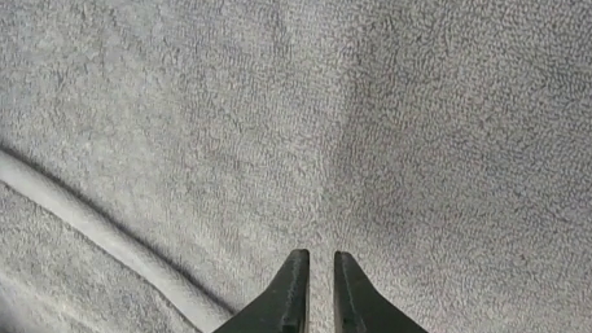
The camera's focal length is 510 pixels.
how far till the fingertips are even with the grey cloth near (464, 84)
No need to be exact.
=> 4 cm
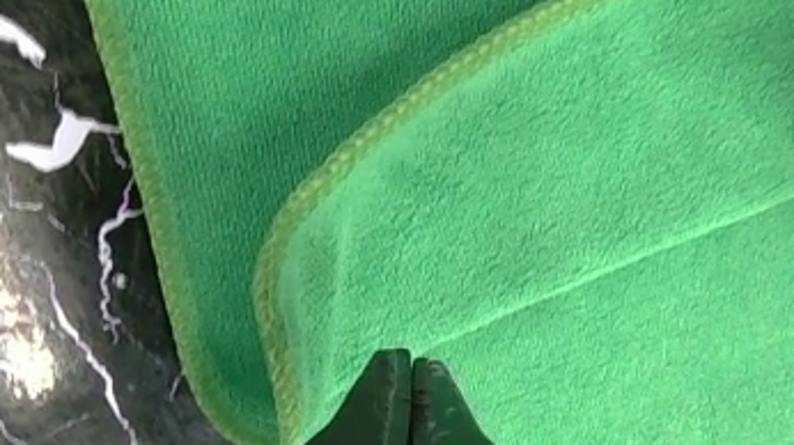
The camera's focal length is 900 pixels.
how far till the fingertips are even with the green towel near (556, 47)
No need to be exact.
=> 7 cm
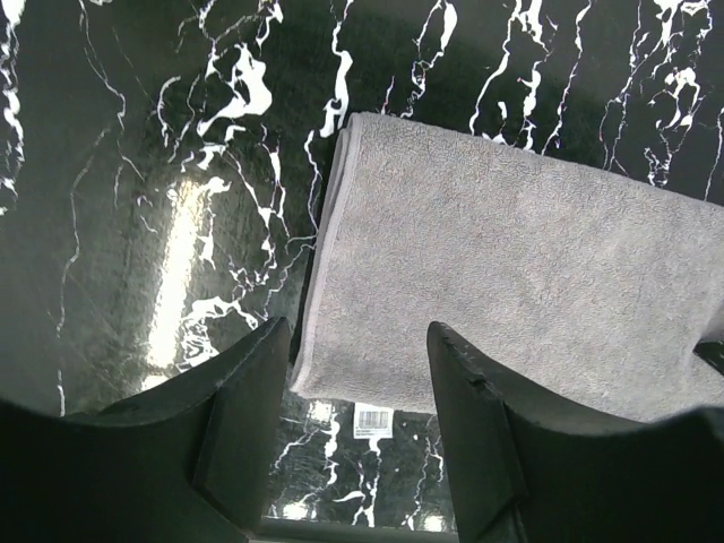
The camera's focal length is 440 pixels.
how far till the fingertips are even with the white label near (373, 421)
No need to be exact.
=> 5 cm
